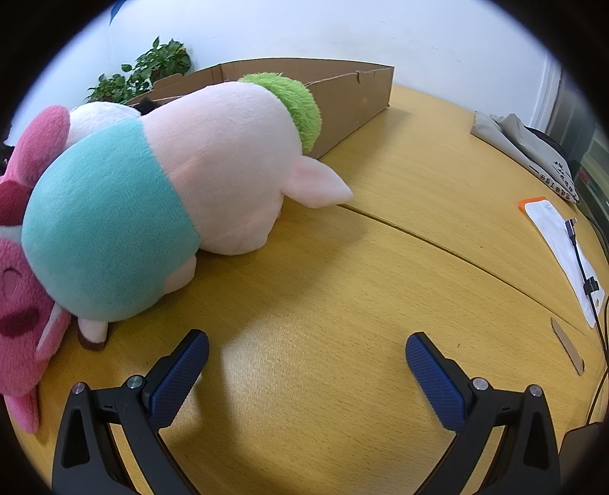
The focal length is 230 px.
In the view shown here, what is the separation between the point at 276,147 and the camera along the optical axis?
100 millimetres

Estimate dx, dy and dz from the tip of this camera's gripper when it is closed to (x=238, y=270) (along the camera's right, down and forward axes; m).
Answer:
(-0.042, -0.032, 0.008)

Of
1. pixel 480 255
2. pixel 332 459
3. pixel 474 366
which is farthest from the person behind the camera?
pixel 480 255

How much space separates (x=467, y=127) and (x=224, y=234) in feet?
1.876

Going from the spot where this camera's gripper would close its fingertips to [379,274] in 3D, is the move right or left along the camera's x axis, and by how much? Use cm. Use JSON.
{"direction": "right", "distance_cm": 4.3}

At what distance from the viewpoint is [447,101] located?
1.836 ft

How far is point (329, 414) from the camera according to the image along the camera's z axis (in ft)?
0.296

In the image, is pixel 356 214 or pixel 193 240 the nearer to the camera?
pixel 193 240

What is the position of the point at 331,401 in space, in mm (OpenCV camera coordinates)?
(12, 63, 94)

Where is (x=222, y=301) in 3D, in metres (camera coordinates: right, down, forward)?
(-0.047, 0.021, 0.125)

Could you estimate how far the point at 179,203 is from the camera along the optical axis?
0.081m

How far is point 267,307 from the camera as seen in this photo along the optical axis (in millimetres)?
123

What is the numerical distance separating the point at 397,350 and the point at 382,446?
0.166ft

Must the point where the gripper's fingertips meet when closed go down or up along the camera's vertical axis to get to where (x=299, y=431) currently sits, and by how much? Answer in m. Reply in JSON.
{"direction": "down", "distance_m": 0.039}

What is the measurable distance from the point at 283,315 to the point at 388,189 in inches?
5.56

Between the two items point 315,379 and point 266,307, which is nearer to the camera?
point 315,379

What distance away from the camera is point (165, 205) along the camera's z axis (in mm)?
77

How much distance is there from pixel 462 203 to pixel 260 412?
233 millimetres

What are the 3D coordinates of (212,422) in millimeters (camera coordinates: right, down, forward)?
(-44, 75, 85)

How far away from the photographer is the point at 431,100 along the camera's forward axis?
1.650 ft

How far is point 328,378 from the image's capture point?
10.1 centimetres

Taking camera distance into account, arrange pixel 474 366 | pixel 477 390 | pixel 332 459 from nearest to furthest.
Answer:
pixel 477 390 → pixel 332 459 → pixel 474 366

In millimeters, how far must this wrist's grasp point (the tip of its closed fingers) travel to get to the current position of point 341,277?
35

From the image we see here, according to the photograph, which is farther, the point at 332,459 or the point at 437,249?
the point at 437,249

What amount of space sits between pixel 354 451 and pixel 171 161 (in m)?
0.144

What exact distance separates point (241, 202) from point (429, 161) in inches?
9.22

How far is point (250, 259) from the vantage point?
5.59 inches
